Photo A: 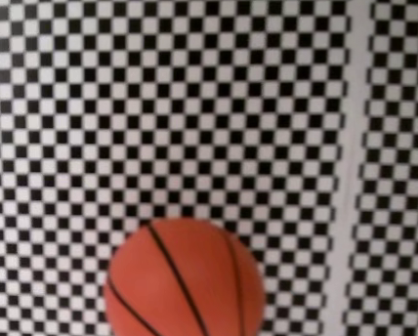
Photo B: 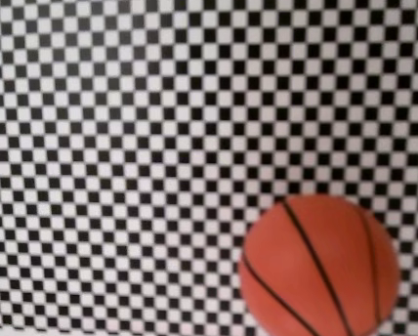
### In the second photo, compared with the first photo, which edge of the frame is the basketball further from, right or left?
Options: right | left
left

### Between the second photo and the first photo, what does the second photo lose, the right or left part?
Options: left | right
right

